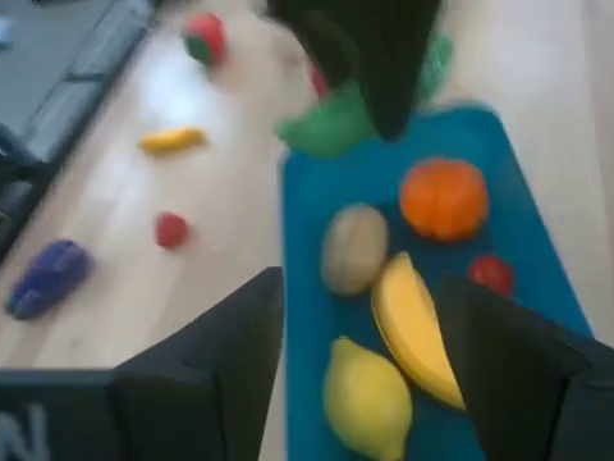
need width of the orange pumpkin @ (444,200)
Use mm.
50 mm.

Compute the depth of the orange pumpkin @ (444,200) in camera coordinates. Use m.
0.241 m.

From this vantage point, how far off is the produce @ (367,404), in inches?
7.8 in.

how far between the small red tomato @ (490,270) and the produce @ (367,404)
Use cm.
10.2 cm.

